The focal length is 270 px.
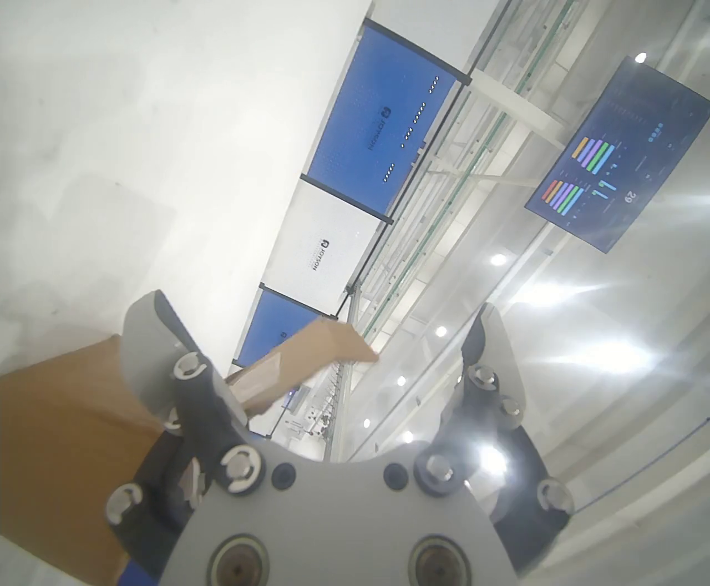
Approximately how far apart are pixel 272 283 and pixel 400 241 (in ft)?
9.94

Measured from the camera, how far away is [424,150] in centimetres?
269.9

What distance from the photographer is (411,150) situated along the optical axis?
258.6 centimetres

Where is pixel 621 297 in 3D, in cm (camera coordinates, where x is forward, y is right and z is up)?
(300.0, 334.2, -6.0)

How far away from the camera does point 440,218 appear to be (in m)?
4.91

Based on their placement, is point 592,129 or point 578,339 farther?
point 578,339

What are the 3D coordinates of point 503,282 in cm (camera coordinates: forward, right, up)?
(389.1, 236.2, 15.8)

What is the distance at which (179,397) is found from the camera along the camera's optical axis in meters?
0.08

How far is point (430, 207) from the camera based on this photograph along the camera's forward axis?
502.4 centimetres

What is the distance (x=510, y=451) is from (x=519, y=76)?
4.60m

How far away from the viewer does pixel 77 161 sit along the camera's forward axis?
0.314 feet

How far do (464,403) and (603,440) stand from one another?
15.415 feet

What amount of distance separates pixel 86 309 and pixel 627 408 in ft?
15.26

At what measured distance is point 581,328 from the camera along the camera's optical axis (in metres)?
3.36

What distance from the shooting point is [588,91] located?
2.81 m

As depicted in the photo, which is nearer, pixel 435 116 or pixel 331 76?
pixel 331 76

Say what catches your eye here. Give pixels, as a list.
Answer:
- carton (56, 422)

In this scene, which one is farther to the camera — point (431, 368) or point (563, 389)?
point (431, 368)
